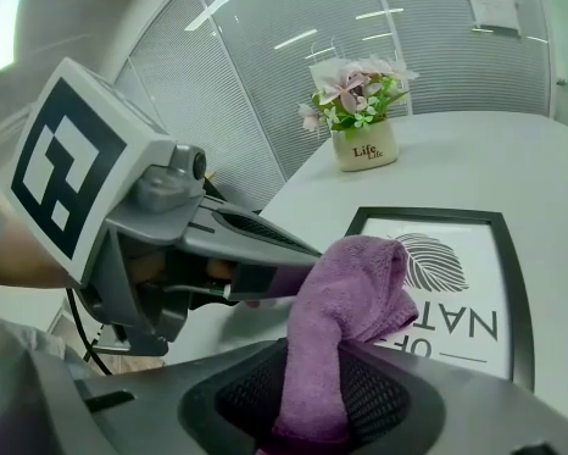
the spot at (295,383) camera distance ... 7.3 centimeters
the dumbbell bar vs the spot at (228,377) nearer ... can't see any dumbbell bar
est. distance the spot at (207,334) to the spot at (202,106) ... 198.4 centimeters
